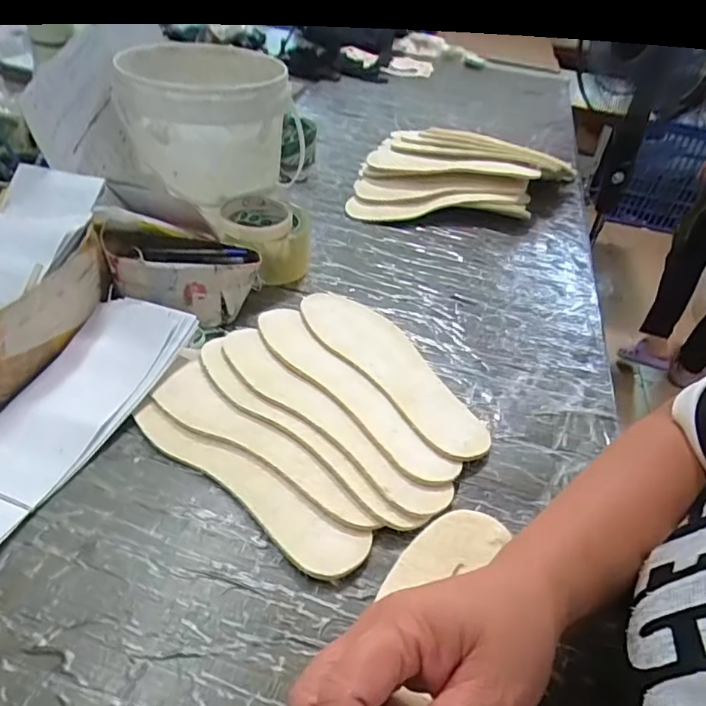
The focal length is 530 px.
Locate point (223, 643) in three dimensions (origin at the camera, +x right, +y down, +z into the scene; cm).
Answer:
(-8.2, 18.4, 33.3)

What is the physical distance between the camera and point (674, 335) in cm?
172.0

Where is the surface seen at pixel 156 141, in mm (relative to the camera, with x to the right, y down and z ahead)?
(-226, -242, 604)

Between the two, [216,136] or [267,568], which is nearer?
[267,568]

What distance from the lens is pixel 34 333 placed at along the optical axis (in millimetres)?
455

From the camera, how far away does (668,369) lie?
5.701 ft

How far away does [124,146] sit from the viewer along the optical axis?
25.46 inches

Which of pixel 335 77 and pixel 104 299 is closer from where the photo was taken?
pixel 104 299

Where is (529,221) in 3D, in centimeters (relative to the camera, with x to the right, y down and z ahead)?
(27.1, -20.2, 80.7)

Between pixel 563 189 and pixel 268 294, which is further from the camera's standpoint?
pixel 563 189

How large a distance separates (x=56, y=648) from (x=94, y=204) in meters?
0.402

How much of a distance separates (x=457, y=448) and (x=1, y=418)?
387mm

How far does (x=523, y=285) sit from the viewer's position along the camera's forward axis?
68.4 cm

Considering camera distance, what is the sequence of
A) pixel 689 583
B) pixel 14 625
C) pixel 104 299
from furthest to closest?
pixel 104 299, pixel 14 625, pixel 689 583

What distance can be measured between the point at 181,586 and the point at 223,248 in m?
0.351

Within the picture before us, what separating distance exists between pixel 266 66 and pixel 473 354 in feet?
1.436

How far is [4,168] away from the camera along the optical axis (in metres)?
0.576

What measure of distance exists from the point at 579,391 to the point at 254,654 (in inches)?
15.33

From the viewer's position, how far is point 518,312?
2.102 ft

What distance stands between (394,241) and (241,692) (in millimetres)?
584

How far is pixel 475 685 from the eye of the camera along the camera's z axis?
8.03 inches

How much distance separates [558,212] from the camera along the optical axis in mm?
858

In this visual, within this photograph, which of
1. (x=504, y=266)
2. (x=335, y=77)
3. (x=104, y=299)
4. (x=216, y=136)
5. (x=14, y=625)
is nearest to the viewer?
(x=14, y=625)
